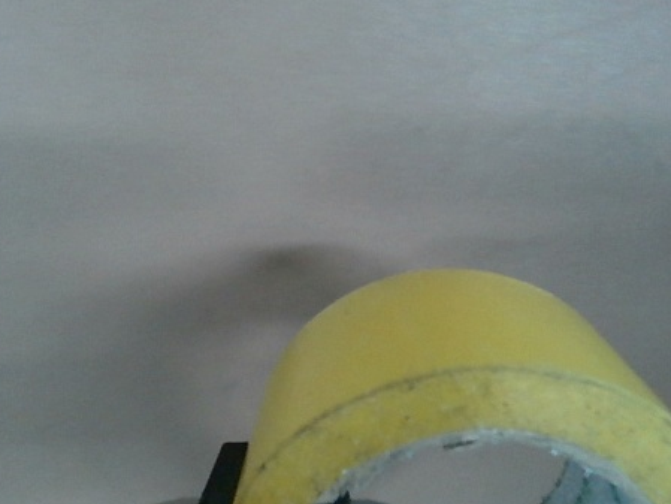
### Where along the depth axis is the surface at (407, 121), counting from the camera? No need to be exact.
21cm

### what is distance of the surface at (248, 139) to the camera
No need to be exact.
21cm

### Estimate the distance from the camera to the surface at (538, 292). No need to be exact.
15cm

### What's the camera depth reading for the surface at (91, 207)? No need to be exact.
20cm

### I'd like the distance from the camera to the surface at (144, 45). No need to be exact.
19cm

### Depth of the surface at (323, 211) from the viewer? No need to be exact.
22cm

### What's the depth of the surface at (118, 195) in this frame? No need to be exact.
20cm

